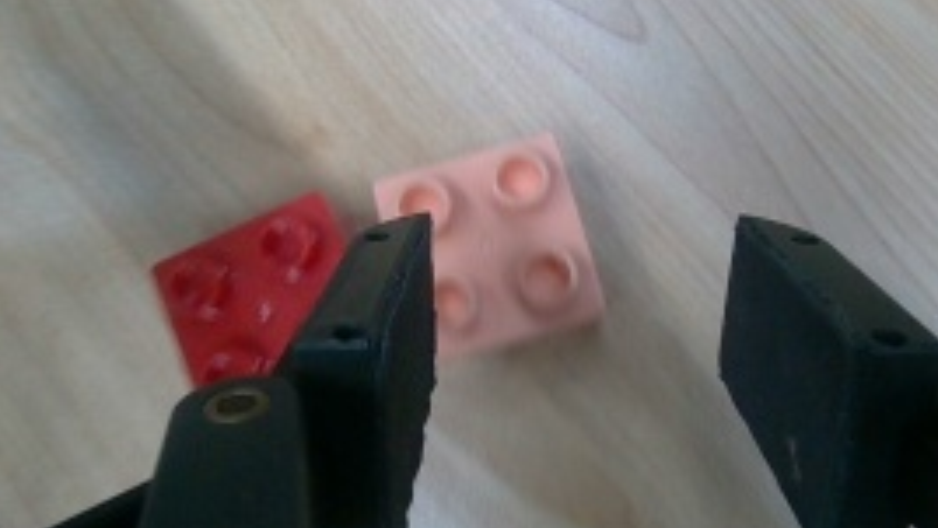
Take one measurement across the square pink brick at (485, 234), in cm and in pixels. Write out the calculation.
Physical span ≈ 3.1 cm
Opposite edges: (465, 159), (514, 341)
Apparent span = √((514 − 465)² + (341 − 159)²) = 188 px
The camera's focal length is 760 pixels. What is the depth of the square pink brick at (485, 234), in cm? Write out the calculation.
Depth = focal length × physical span / apparent span = 760 × 3.1 / 188 = 12.5 cm
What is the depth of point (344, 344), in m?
0.07
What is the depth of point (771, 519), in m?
0.13
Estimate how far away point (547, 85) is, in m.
0.15
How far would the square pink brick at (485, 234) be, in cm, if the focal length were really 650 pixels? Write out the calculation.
Depth = focal length × physical span / apparent span = 650 × 3.1 / 188 = 10.7 cm
